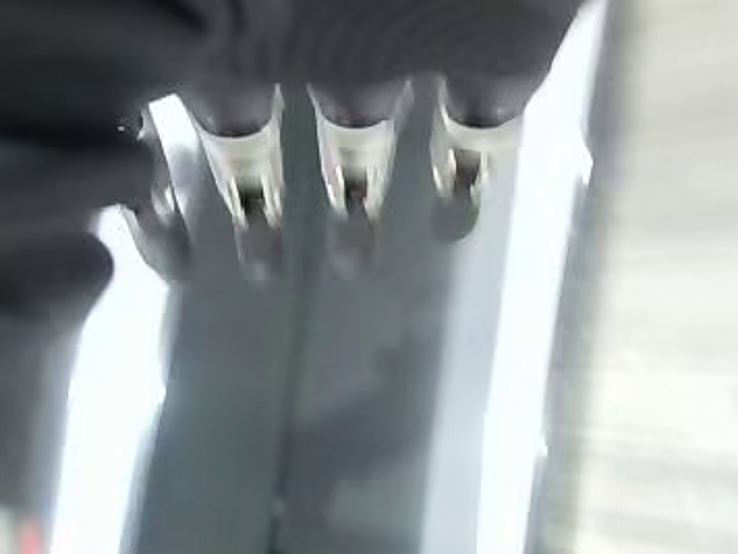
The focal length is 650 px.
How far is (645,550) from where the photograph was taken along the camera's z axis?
0.621 meters

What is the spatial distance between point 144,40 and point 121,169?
0.035 feet

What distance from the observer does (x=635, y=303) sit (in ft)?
2.185

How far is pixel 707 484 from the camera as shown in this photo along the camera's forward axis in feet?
2.006

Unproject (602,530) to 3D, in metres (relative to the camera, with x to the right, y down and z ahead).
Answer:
(0.233, 0.253, 0.639)

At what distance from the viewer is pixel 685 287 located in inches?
25.66

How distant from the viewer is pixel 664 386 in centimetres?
64.2

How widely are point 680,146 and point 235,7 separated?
709 millimetres

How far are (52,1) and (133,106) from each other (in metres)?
0.011

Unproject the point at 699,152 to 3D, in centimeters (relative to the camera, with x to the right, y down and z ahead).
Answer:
(32.4, -12.0, 67.0)

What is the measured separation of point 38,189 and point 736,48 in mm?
762

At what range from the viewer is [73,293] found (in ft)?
0.199

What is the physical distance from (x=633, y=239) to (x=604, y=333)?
0.098 meters

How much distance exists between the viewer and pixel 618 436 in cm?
64.8

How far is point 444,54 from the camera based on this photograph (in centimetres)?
7.1

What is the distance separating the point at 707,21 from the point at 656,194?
0.173 metres

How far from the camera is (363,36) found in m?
0.065

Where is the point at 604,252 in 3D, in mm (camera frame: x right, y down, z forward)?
(233, -23, 663)
